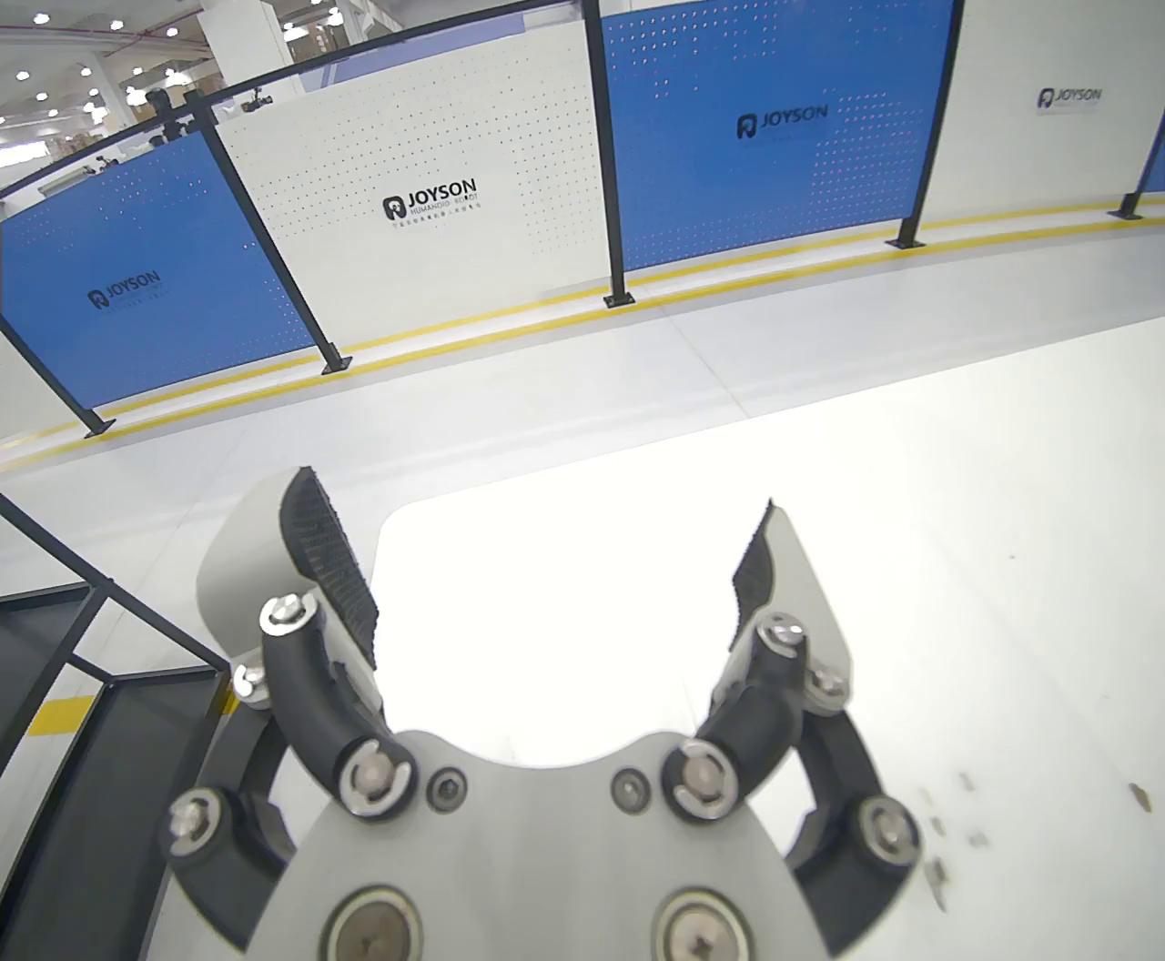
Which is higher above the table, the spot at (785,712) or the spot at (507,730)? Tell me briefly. It's the spot at (785,712).
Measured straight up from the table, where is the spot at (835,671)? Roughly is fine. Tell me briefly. Its height is 184 mm.
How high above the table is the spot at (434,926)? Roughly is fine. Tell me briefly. Its height is 213 mm.
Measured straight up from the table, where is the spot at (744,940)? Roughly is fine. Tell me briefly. Its height is 207 mm.
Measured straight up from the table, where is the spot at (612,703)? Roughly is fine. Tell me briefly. It's 0 mm up.
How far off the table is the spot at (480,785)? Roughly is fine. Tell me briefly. Its height is 209 mm.
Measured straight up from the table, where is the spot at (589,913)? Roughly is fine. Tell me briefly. It's 209 mm up.
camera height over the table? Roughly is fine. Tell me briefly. The camera is at 277 mm.
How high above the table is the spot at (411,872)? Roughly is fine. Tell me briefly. It's 212 mm up.
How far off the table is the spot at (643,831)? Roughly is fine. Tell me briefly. Its height is 206 mm.
